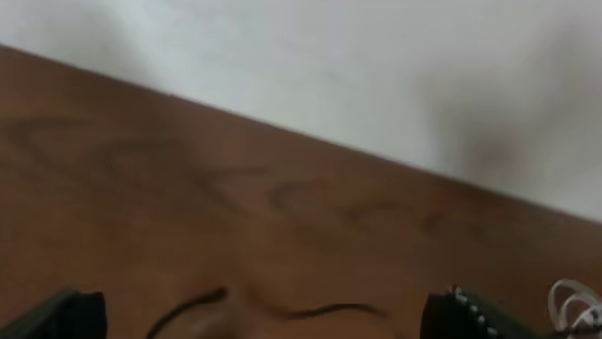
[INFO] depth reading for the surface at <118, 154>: 49.8 centimetres.
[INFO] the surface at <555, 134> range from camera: 66.8 centimetres.
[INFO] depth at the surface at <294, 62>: 52.9 centimetres.
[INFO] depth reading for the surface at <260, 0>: 45.6 centimetres.
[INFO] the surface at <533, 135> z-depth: 66.6 centimetres.
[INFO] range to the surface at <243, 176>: 56.5 centimetres.
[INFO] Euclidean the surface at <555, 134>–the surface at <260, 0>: 45.4 centimetres.
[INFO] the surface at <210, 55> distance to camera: 51.5 centimetres.
